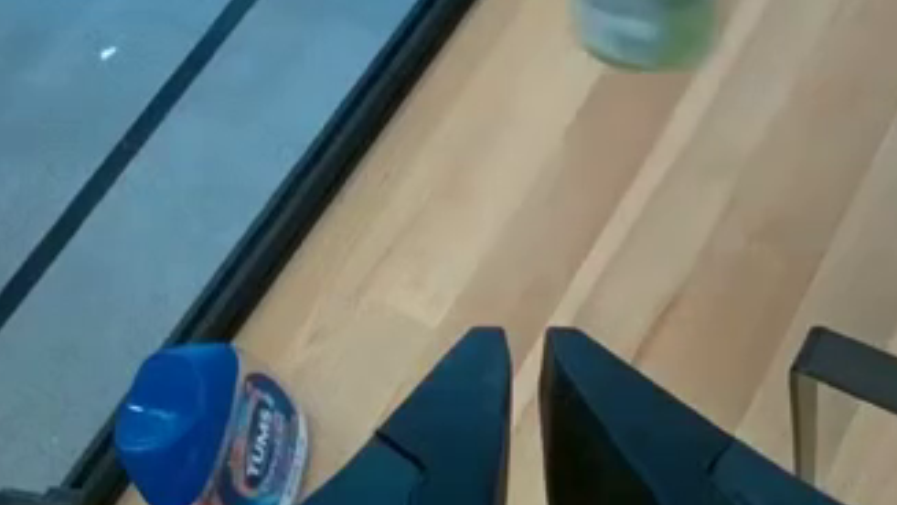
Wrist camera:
* **the blue-capped bottle @ [209, 443] horizontal side vs hand:** left
* **forward distance from the jaw tips along the approach axis to the blue-capped bottle @ [209, 443]:** 0.196 meters
